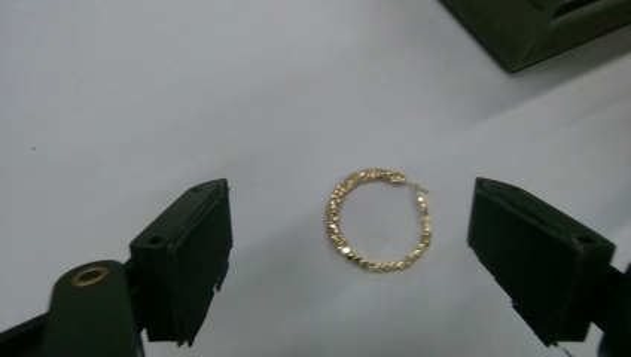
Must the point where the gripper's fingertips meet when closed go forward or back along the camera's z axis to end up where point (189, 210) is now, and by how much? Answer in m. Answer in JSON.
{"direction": "back", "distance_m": 0.037}

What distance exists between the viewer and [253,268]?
0.433 ft

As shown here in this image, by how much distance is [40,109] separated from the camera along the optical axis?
16.8 centimetres

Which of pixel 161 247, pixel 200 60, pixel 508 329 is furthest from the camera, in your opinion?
pixel 200 60

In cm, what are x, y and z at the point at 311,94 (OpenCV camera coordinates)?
(-0.2, -4.4, 16.8)

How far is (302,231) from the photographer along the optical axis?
137 mm

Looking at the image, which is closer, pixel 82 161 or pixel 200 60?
pixel 82 161

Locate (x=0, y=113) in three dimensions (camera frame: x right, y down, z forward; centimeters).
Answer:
(-16.4, -3.4, 16.7)

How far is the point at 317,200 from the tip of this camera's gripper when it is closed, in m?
0.031

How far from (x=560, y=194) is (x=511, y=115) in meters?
0.044

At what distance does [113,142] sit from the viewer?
159 millimetres

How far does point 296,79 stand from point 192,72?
0.058 m

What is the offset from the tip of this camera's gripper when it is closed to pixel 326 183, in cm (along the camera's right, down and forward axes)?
(-0.5, -0.5, 3.3)

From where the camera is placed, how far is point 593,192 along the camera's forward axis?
141mm

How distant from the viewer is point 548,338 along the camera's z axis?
68mm

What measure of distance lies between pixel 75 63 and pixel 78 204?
90 mm

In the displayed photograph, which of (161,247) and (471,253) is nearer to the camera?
(161,247)

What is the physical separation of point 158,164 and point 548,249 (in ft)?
0.497

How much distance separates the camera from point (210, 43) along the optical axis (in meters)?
0.185

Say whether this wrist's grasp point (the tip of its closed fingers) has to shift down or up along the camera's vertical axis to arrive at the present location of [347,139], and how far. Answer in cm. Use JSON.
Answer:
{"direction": "up", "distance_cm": 2.7}

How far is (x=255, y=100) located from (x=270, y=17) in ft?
0.204

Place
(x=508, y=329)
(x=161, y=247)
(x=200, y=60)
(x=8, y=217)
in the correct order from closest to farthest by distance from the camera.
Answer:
(x=161, y=247), (x=508, y=329), (x=8, y=217), (x=200, y=60)

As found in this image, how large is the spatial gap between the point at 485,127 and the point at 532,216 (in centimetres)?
9.9

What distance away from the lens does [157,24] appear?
7.60 inches

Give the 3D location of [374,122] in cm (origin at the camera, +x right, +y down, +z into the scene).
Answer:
(2.9, -2.8, 16.0)

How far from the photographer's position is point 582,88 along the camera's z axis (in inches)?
6.50
